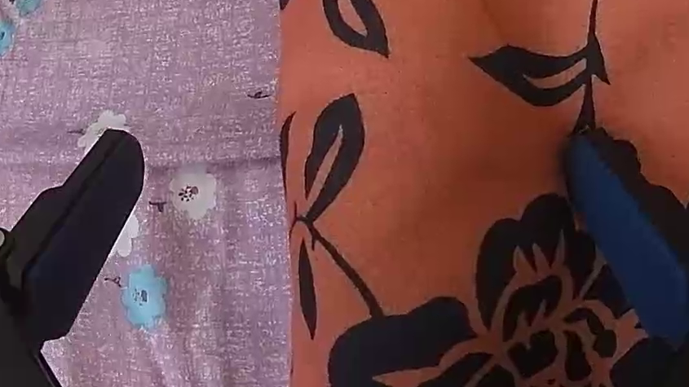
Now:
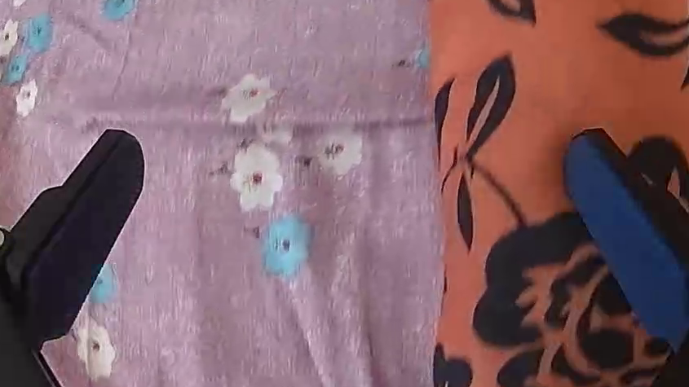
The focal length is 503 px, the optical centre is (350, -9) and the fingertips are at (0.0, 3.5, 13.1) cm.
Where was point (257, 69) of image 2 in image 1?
[115, 104]
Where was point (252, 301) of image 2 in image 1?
[118, 354]
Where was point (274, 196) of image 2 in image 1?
[131, 243]
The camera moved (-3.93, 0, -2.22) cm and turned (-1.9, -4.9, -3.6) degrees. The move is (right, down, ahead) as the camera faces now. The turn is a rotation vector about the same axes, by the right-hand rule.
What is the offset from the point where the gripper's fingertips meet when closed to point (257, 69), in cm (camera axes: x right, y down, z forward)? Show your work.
In image 1: (115, 104)
Lens distortion: too large to triangulate
Depth ≈ 20.6 cm
Right of the camera = (x - centre x) * depth / focal length = (257 - 350) * 20.6 / 503 = -3.8 cm
Down from the camera = (y - centre y) * depth / focal length = (69 - (-9)) * 20.6 / 503 = 3.2 cm
Offset = (right, down, depth) - fingertips = (-3.8, 3.2, 20.6) - (0.0, 3.5, 13.1) = (-3.8, -0.3, 7.5) cm
Between the fingers? no
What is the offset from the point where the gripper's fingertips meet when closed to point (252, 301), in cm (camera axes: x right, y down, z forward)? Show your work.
In image 1: (118, 354)
Lens distortion: too large to triangulate
Depth ≈ 15.5 cm
Right of the camera ≈ -3.6 cm
Down from the camera ≈ 11.3 cm
Offset = (right, down, depth) - fingertips = (-3.6, 11.3, 15.5) - (0.0, 3.5, 13.1) = (-3.6, 7.8, 2.4) cm
Between the fingers? no
